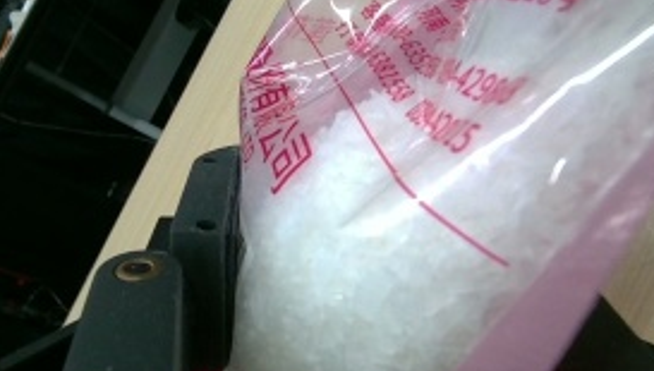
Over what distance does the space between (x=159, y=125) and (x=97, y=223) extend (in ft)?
1.257

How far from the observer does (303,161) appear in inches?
3.38

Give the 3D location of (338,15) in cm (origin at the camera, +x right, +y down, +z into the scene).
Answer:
(0.2, -3.5, 10.8)

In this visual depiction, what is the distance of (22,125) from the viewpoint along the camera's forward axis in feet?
4.782

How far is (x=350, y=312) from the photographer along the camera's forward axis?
2.66 inches

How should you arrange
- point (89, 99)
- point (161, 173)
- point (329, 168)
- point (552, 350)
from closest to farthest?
point (552, 350), point (329, 168), point (161, 173), point (89, 99)

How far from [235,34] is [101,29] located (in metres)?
1.286

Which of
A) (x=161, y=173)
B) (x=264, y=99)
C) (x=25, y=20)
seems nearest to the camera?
(x=264, y=99)

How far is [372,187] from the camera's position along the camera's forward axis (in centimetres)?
7.4

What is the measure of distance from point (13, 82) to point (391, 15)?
1.234 m

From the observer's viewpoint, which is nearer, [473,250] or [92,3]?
[473,250]

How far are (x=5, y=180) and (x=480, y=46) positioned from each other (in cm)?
166.9

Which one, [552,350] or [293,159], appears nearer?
[552,350]

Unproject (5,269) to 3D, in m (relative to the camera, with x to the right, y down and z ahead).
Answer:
(-1.042, 0.273, 1.585)

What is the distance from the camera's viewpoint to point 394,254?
0.066m

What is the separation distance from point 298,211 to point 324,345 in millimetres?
21

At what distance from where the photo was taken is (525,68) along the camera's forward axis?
67 mm

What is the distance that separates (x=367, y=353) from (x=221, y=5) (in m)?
1.195

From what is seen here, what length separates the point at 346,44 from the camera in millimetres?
102

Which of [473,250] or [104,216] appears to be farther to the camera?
[104,216]

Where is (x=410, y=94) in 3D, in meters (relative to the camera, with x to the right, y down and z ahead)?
(0.013, -0.014, 0.082)

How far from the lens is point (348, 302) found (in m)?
0.068

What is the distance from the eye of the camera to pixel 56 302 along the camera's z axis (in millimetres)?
1706
